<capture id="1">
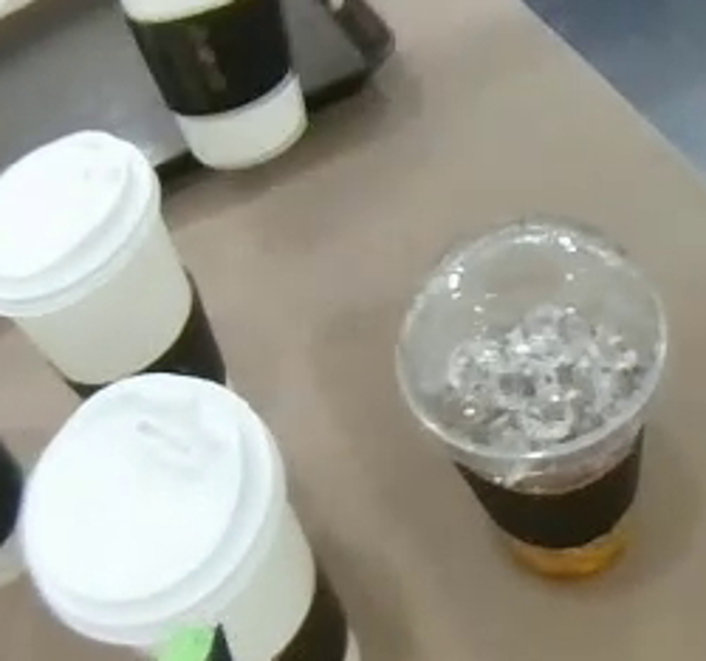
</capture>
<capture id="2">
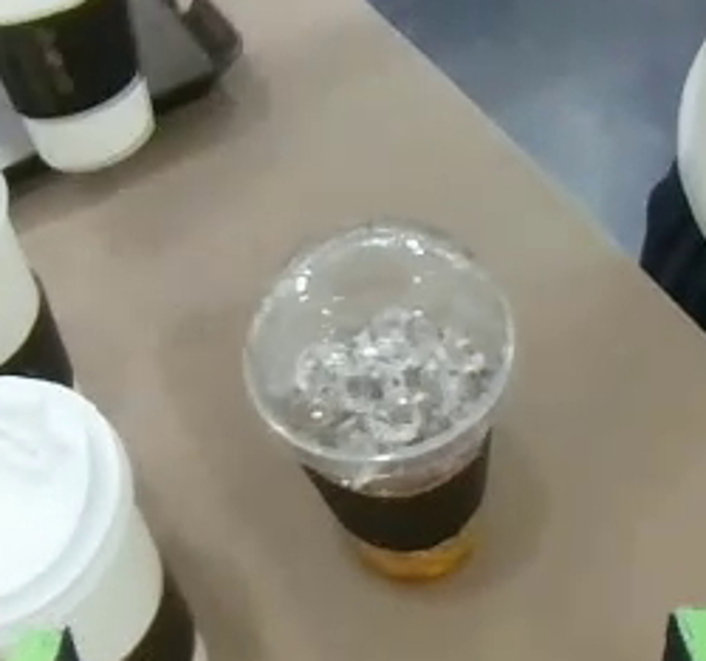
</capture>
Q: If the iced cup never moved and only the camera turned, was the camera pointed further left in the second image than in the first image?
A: no
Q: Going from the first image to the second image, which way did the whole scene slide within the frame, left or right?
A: left
